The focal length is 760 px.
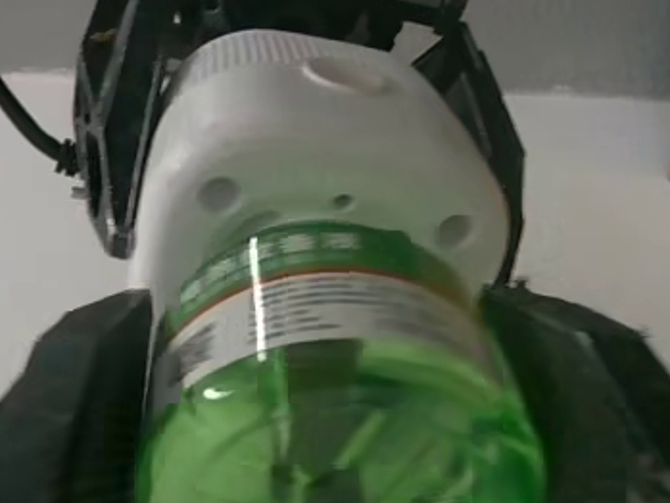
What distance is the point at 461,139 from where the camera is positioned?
11.4 cm

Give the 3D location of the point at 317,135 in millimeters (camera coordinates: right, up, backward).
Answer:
(-2, 15, -99)

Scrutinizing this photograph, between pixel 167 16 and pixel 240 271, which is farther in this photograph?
pixel 167 16

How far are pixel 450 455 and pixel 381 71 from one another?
62 mm

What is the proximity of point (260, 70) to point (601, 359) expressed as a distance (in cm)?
6.3

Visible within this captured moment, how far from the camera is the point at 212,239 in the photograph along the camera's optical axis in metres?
0.101

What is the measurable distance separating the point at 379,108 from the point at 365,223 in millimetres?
17

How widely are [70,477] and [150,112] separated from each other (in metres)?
0.085

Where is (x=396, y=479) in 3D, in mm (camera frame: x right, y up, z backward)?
(6, -23, -79)

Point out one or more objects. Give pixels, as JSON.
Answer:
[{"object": "printed band", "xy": [304, 310]}]

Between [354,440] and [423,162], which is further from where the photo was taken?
[423,162]

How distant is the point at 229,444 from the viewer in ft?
0.237

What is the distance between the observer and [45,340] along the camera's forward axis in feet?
0.274

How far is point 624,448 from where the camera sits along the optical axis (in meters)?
0.068

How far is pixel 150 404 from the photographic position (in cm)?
7.8

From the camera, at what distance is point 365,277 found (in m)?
0.083

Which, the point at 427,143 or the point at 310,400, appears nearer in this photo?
the point at 310,400

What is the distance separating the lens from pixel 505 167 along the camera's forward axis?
15.6cm
